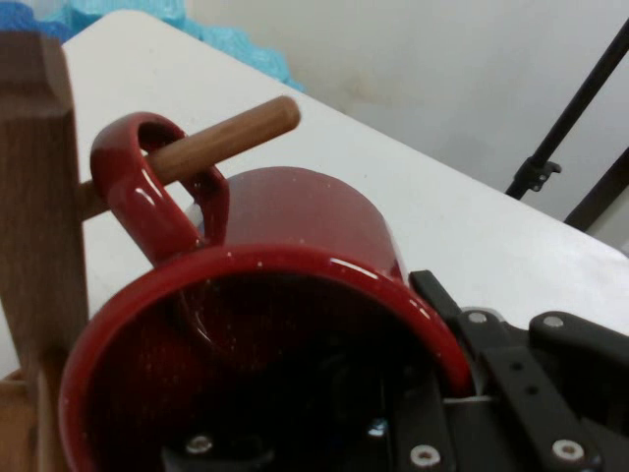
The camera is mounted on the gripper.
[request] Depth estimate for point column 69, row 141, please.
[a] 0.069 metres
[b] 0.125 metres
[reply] [b] 0.125 metres
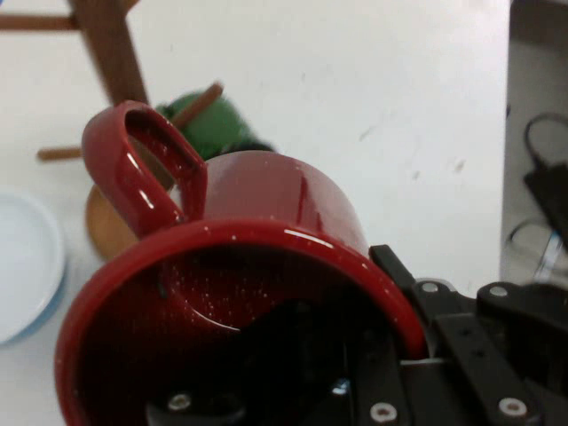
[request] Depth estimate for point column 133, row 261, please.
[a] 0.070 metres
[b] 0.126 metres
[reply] [b] 0.126 metres
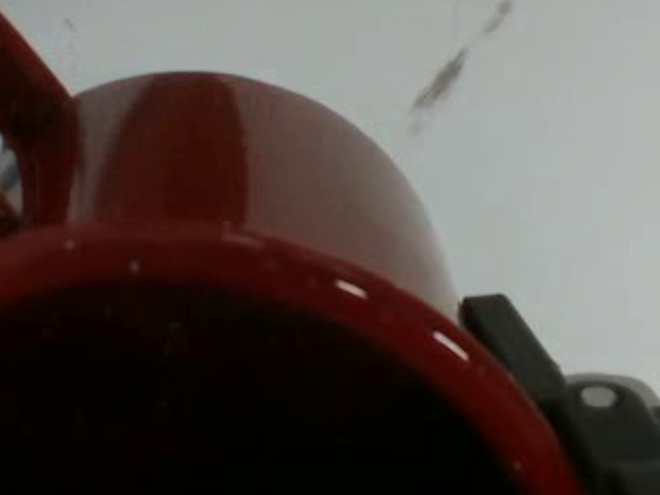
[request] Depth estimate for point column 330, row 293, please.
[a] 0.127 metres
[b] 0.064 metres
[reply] [a] 0.127 metres
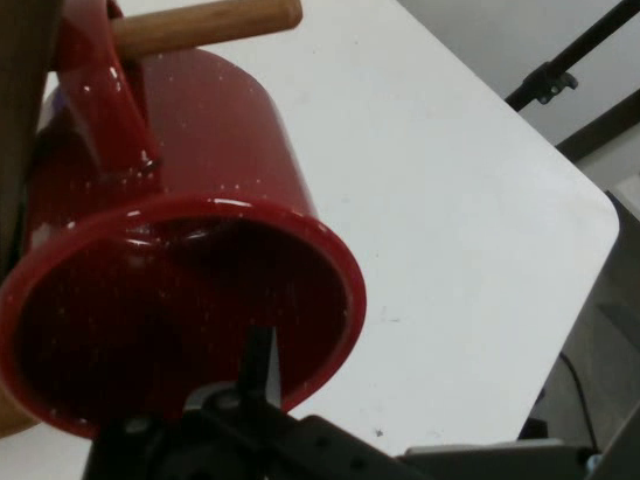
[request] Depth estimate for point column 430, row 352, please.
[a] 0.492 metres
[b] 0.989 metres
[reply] [a] 0.492 metres
